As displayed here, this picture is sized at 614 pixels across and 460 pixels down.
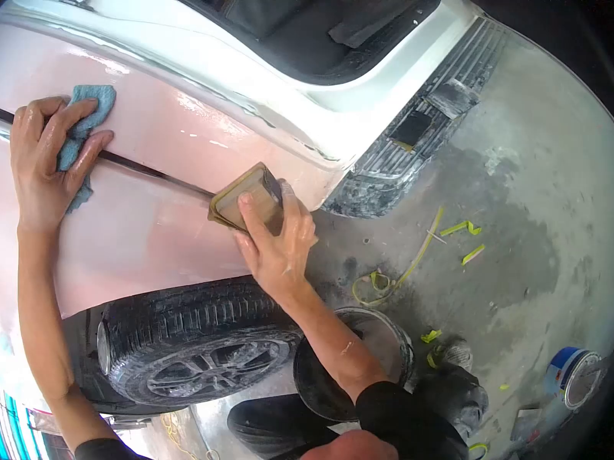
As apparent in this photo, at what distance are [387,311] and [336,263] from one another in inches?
11.58

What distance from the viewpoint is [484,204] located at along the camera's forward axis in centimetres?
65.7

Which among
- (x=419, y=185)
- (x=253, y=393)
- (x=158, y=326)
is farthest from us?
(x=253, y=393)

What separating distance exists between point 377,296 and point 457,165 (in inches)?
23.54

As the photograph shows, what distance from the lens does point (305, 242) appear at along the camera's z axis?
0.32 m

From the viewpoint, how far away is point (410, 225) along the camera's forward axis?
0.84 m

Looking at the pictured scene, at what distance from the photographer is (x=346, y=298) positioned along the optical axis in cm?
87.6

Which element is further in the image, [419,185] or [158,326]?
[419,185]

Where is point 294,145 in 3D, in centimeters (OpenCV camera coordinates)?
(-1.5, -11.2, 29.6)

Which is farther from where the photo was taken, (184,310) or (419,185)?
(419,185)

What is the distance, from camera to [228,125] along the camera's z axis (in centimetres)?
23.1

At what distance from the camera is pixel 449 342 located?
1.932 feet

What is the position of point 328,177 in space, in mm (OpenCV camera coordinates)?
(37, -89, 397)

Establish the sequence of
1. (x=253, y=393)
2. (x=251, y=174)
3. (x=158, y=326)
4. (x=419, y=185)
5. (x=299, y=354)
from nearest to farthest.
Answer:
(x=251, y=174) → (x=158, y=326) → (x=299, y=354) → (x=419, y=185) → (x=253, y=393)

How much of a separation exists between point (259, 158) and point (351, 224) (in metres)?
0.75

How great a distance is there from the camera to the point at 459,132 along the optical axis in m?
0.77

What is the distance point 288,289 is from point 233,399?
1144 mm

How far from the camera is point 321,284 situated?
37.78 inches

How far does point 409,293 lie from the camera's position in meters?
0.75

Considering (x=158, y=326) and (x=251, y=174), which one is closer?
(x=251, y=174)

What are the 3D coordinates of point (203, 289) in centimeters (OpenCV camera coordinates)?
(-23.7, 14.0, 49.4)

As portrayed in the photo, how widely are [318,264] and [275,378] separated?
552mm

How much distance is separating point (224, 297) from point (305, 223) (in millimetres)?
316
